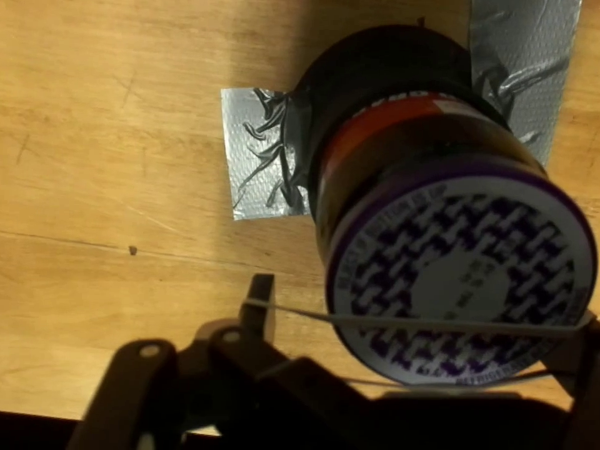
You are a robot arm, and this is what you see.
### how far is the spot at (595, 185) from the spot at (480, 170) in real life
About 0.178 metres.

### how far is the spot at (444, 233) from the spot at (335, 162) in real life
About 0.050 metres.

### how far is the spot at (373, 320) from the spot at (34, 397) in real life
About 0.301 metres.

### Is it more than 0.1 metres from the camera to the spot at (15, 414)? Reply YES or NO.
YES.

